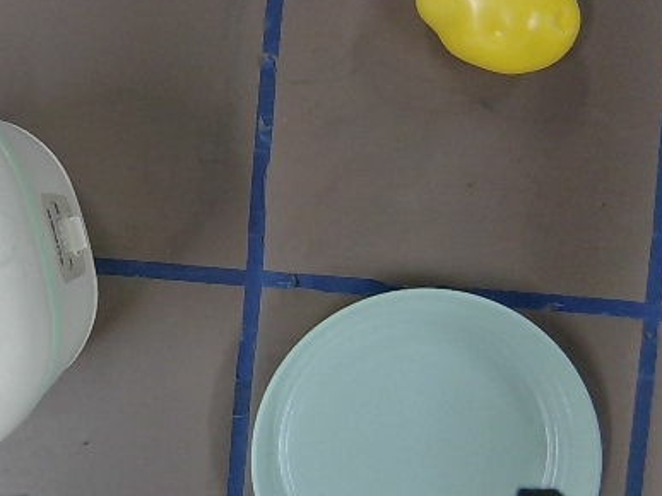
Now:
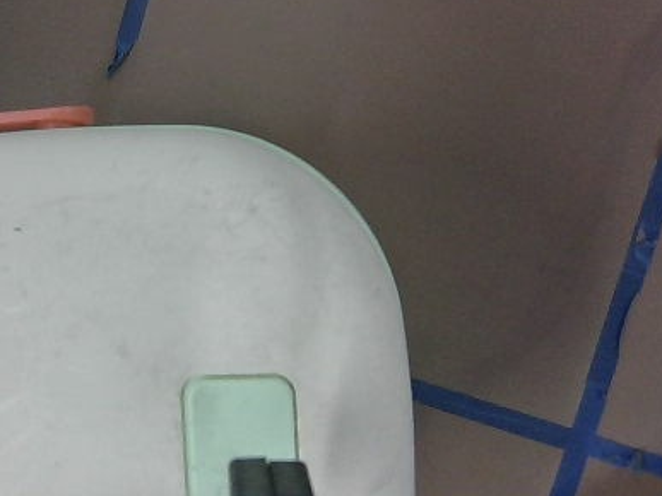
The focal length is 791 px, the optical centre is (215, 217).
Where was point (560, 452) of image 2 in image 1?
[242, 288]
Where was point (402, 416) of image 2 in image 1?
[11, 224]
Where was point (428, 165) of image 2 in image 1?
[108, 104]
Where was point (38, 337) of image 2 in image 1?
out of view
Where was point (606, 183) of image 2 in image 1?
[230, 92]
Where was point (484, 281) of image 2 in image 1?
[165, 178]
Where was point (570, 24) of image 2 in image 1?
out of view
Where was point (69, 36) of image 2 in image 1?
out of view
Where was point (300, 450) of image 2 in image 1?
out of view
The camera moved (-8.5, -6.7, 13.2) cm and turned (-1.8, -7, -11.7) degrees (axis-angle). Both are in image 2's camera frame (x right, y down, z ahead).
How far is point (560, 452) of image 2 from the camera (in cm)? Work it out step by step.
Same point in image 1: (242, 288)
Lens distortion: small
Corrected for the turn = (242, 288) rotated by (1.8, 7, 11.7) degrees = (326, 278)
Parallax in x = 326 - 560 = -234 px
Pixels from centre = 326 - 215 = 111 px
Depth = (focal length * move right - pixels from centre * move ahead) / parallax = (791 * (-8.5) - 111 * 13.2) / (-234) = (-6723.5 - 1465.2) / (-234) = -8188.7 / (-234) = 35.0 cm
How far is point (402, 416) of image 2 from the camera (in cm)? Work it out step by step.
Same point in image 1: (11, 224)
Lens distortion: small
Corrected for the turn = (11, 224) rotated by (1.8, 7, 11.7) degrees = (116, 169)
Parallax in x = 116 - 402 = -286 px
Pixels from centre = 116 - 215 = -99 px
Depth = (focal length * move right - pixels from centre * move ahead) / parallax = (791 * (-8.5) - (-99) * 13.2) / (-286) = (-6723.5 - (-1306.8)) / (-286) = -5416.7 / (-286) = 18.9 cm
